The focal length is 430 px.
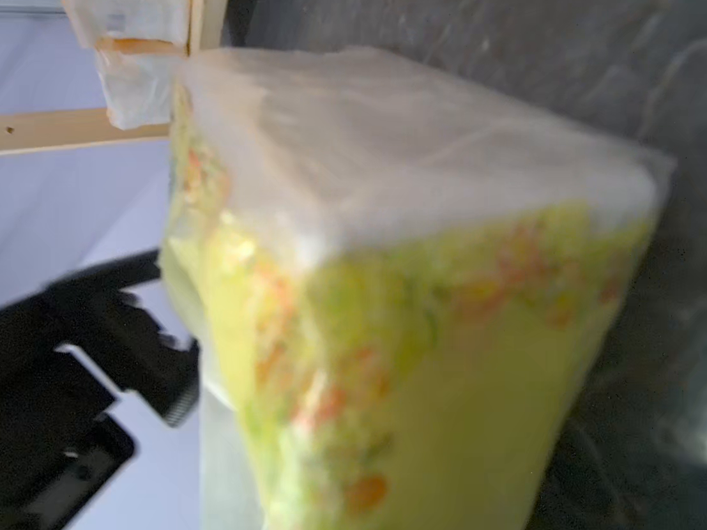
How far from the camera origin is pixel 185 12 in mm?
179

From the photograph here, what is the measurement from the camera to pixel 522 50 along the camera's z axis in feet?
0.205

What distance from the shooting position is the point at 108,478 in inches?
6.43

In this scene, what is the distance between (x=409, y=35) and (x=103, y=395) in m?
0.156

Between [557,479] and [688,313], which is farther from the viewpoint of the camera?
[557,479]

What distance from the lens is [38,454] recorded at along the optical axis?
0.484 feet

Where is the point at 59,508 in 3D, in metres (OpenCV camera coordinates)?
(-0.095, 0.074, 0.150)

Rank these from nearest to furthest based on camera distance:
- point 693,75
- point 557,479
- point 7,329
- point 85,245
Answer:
point 693,75, point 557,479, point 7,329, point 85,245

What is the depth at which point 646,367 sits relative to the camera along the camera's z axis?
0.181 ft

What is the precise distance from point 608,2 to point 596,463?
6.4cm

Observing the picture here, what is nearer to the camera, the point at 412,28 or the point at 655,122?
the point at 655,122

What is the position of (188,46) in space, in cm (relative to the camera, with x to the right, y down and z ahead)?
(-7.1, -9.0, 20.2)

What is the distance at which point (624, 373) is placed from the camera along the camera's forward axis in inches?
2.31

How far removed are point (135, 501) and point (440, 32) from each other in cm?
73.8

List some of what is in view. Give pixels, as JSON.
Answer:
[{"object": "yellow-green tissue pack", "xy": [419, 366]}]

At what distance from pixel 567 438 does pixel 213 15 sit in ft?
0.588

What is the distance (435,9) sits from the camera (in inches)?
3.10

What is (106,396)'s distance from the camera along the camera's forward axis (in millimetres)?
164
